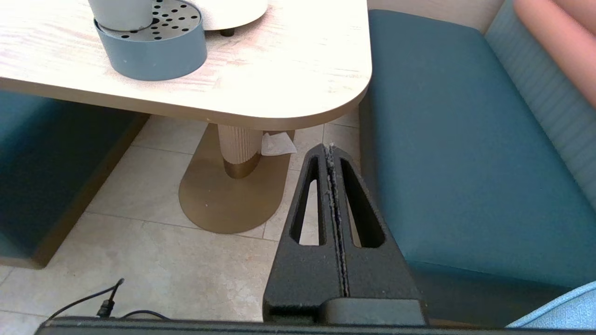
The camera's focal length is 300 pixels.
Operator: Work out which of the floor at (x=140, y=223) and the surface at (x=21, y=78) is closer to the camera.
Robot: surface at (x=21, y=78)
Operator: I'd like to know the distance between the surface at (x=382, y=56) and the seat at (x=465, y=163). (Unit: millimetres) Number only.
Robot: 494
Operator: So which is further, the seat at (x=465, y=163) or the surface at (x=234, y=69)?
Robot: seat at (x=465, y=163)
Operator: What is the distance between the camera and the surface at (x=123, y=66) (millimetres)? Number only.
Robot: 343
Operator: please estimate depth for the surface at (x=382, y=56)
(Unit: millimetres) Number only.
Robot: 1038
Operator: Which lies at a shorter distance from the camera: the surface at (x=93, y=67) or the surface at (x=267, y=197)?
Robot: surface at (x=93, y=67)
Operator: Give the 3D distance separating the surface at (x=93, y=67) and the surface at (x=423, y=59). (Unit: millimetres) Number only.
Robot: 994
